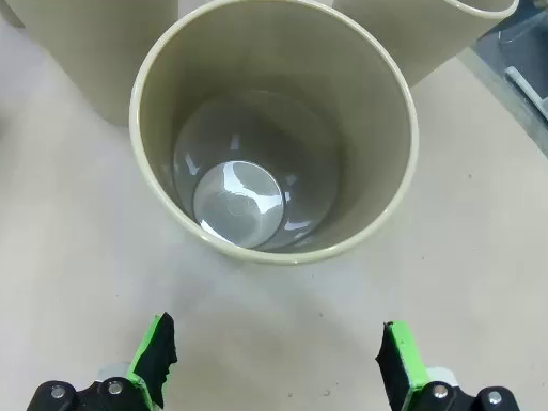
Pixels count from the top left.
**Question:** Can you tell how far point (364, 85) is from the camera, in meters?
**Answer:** 0.134 meters

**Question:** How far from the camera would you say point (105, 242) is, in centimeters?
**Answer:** 24.2 centimeters

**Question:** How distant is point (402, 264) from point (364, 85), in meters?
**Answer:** 0.174 meters

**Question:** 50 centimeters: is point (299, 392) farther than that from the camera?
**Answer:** no

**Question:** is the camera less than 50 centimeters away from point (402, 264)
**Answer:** yes

